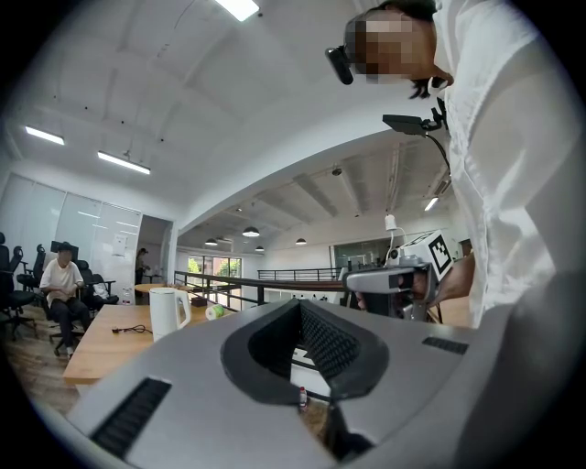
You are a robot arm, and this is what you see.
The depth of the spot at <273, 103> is one hundred eighty-seven centimetres.
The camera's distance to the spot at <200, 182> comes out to two hundred ninety-eight centimetres.
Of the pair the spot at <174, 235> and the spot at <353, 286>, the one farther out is the spot at <174, 235>.
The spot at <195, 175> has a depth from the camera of three hundred forty centimetres.
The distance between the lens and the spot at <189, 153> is two hundred sixty-six centimetres.
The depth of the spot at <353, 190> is four hundred fifty-two centimetres.
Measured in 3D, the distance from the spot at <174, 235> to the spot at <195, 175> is one hundred eighty-five centimetres.
